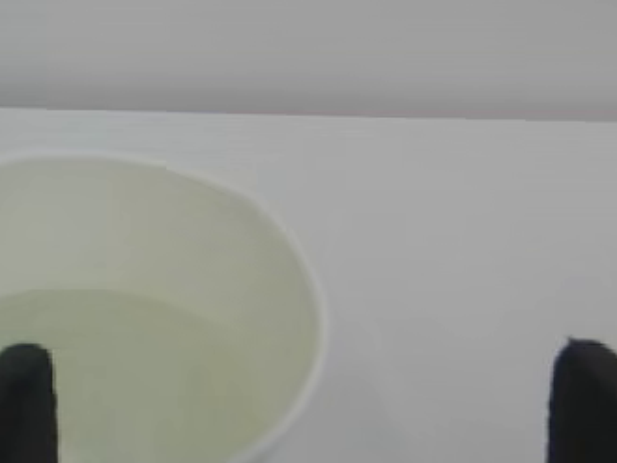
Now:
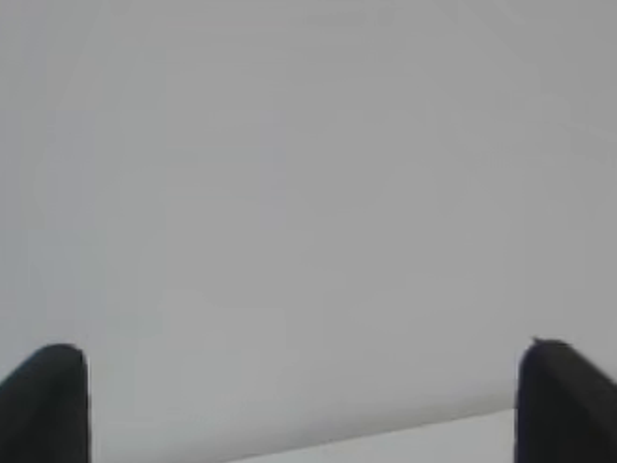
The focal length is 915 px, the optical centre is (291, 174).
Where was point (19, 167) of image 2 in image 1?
out of view
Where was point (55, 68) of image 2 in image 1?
out of view
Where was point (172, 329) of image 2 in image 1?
out of view
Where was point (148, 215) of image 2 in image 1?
out of view
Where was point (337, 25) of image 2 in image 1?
out of view
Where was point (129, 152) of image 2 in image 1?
out of view
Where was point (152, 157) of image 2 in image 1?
out of view
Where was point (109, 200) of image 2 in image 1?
out of view
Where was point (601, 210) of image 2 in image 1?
out of view
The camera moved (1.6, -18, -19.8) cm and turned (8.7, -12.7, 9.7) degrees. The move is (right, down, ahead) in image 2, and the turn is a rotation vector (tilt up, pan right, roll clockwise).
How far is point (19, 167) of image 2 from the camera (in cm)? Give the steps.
Same point in image 1: out of view, so can't triangulate
Depth by eye ≈ 42.0 cm
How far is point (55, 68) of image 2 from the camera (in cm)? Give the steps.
Same point in image 1: out of view, so can't triangulate
Depth by eye ≈ 40.5 cm
